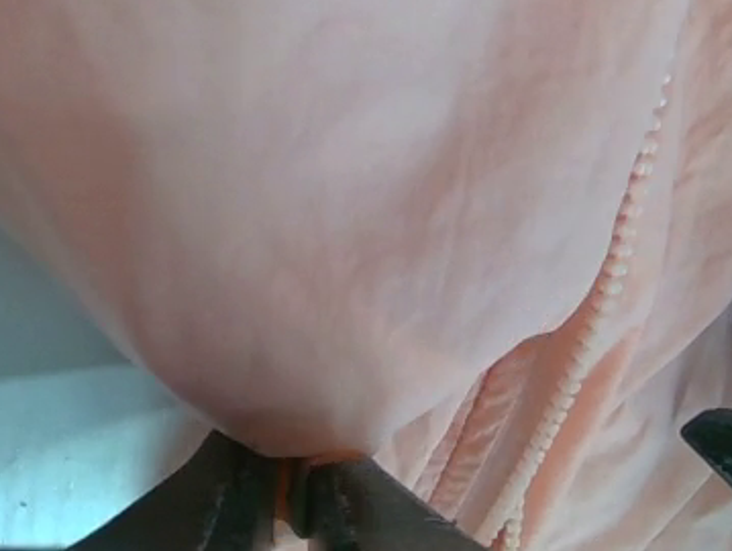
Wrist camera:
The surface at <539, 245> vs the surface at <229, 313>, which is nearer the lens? surface at <229, 313>
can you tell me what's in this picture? a close-up of soft peach-pink fabric with a pale zipper edge running down the right side, and dark gripper tips at the bottom that seem to be pinching the cloth.
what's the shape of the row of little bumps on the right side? a long, gently curved line
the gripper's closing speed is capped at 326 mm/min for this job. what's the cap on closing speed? 326 mm/min
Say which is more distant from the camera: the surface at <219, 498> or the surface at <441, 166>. surface at <441, 166>
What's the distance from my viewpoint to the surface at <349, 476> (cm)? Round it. 11
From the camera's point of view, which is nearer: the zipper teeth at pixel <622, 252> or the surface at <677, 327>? zipper teeth at pixel <622, 252>
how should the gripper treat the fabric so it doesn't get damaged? grip gently and don't yank it
